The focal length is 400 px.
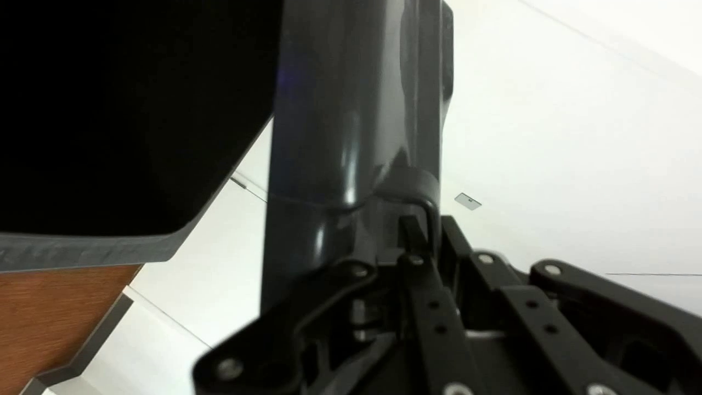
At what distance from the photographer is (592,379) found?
0.07 meters

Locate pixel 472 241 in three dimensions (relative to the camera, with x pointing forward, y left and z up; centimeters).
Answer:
(225.4, -66.6, -24.2)

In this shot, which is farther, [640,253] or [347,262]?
[640,253]

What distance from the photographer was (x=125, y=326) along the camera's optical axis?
2.31 m

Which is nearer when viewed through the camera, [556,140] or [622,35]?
[622,35]

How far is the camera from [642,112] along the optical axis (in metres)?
0.82

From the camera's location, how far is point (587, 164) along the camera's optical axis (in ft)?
3.62

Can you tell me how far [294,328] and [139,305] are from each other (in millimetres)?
2609

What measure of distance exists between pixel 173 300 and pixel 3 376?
78.1cm

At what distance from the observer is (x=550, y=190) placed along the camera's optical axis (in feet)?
4.51

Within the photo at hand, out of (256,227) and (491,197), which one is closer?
(491,197)

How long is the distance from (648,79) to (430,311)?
0.87m

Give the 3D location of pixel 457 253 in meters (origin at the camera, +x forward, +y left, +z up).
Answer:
(0.138, -0.036, -0.019)

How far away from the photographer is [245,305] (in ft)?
7.66

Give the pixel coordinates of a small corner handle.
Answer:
(417, 187)

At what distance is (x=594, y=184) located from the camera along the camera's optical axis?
1.17 meters

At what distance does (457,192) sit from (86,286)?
5.995 feet

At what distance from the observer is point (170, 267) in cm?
237.0
